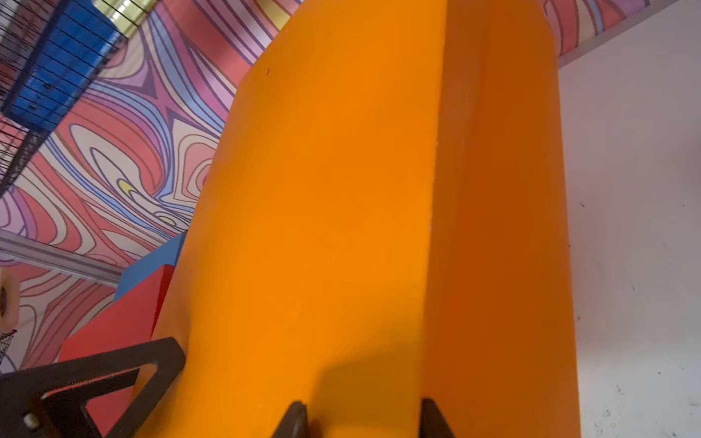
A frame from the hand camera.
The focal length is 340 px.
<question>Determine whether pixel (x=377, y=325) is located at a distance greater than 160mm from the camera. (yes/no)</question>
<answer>no</answer>
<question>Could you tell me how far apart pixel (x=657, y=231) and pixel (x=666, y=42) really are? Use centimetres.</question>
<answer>21.8</answer>
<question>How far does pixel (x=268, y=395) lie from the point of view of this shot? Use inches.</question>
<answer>4.9</answer>
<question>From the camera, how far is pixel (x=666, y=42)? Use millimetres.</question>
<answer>365</answer>
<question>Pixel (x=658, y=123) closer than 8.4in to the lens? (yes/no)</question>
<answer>no</answer>
